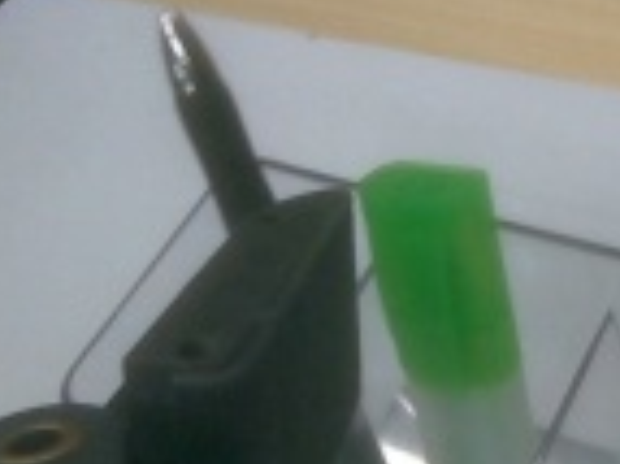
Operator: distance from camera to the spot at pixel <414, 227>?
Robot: 0.165 m
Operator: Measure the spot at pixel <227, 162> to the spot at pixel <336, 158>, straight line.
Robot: 0.159 m
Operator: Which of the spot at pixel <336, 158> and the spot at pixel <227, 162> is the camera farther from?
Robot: The spot at pixel <336, 158>
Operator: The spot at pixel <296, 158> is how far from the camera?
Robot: 0.360 m
